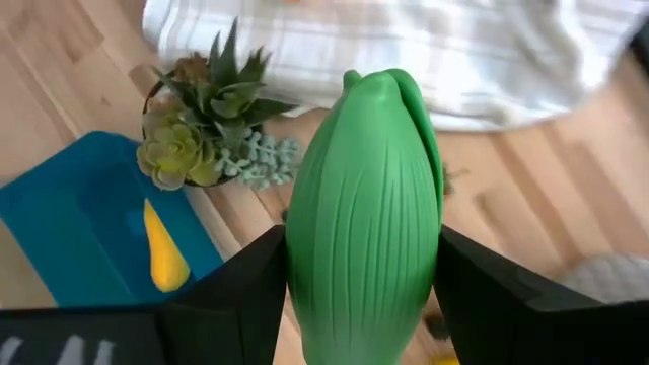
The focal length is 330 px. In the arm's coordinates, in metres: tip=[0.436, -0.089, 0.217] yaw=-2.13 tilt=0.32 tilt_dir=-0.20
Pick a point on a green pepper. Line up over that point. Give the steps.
Green pepper: pixel (365, 213)
Spot straight below the gripper: (363, 240)
Gap right in the image ≈ 0.001 m
Gap up in the image ≈ 0.014 m
Image right, in the arm's axes = (cos(yaw), sin(yaw)) = (cos(-2.13), sin(-2.13)) = (-0.531, -0.848)
Image up, in the arm's axes = (-sin(yaw), cos(yaw)) = (0.848, -0.531)
Move = gap right × image right + gap up × image up = 0.001 × (-0.531, -0.848) + 0.014 × (0.848, -0.531) = (0.011, -0.008) m
Goal = tip + move = (0.436, -0.089) + (0.011, -0.008) = (0.447, -0.097) m
Length of the move = √(0.011² + (-0.008)²) = 0.014 m
Lined up already (within 0.02 m)? 0.014 < 0.02, so yes
